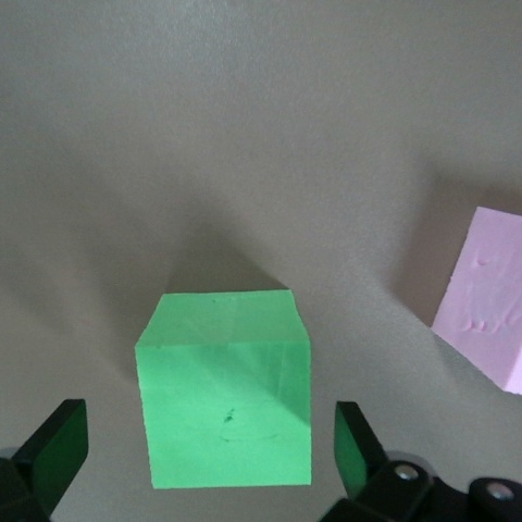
To set a cup at the far right of the pair in the image, next to which object should it go, the green block located at <225, 358> or the pink block located at <510, 309>?
the pink block
With x increasing rightward in the image, would sorting the list [the pink block located at <510, 309>, the green block located at <225, 358>] by ascending x leave it unchanged?
no
